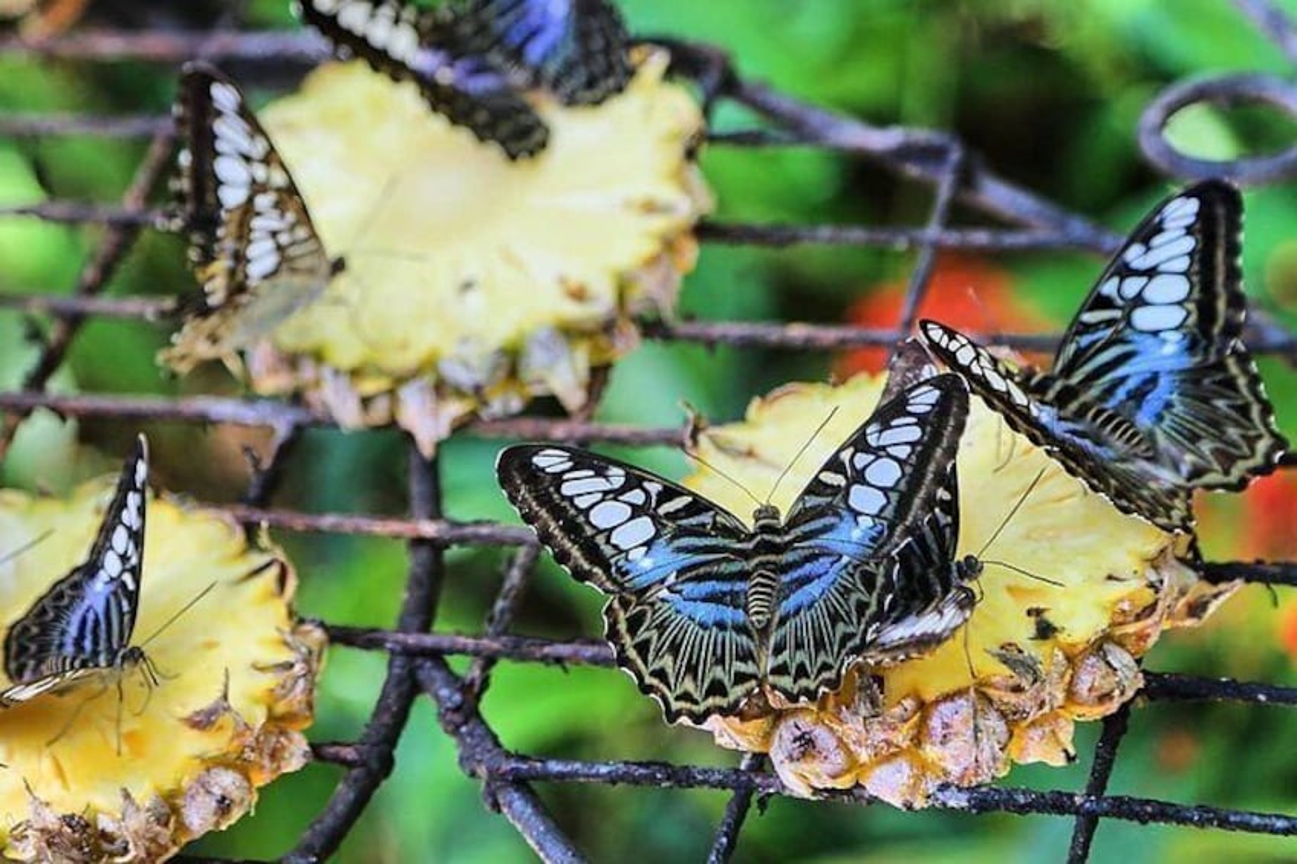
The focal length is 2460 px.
Report the longest visible dimension of the pineapple slice seen at <476, 248>. Give it in m.

0.100

So how far away from us is the pineapple slice seen at <476, 248> in this picture, in m?

0.506

